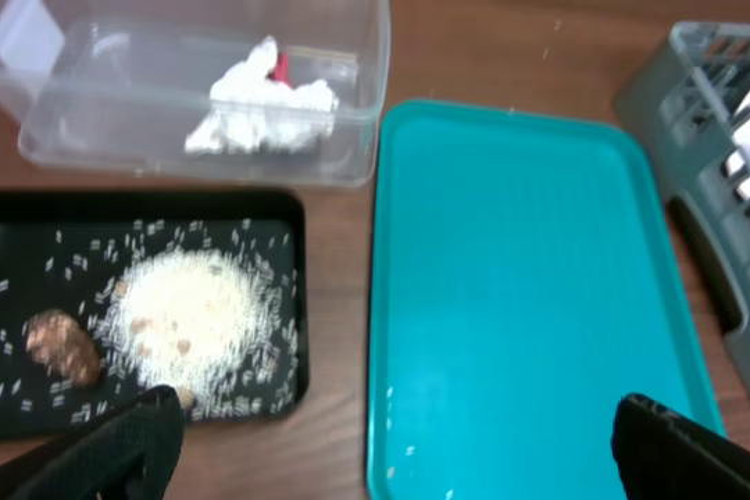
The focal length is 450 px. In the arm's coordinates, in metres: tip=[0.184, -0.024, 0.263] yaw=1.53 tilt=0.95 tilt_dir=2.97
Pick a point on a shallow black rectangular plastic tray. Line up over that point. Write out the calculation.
Shallow black rectangular plastic tray: at (7, 222)
Spot straight below the gripper: (331, 463)
Error right in the image ≈ -0.276 m
Error up in the image ≈ 0.171 m
Image right, in the arm's axes = (cos(yaw), sin(yaw)) = (cos(1.53), sin(1.53)) = (0.041, 0.999)
Image up, in the arm's axes = (-sin(yaw), cos(yaw)) = (-0.999, 0.041)
Move = error right × image right + error up × image up = -0.276 × (0.041, 0.999) + 0.171 × (-0.999, 0.041) = (-0.182, -0.269) m
New position = tip + move = (0.184, -0.024) + (-0.182, -0.269) = (0.002, -0.293) m
Length of the move = √((-0.182)² + (-0.269)²) = 0.325 m
Lined up already (within 0.02 m)? 0.325 ≥ 0.02, so no
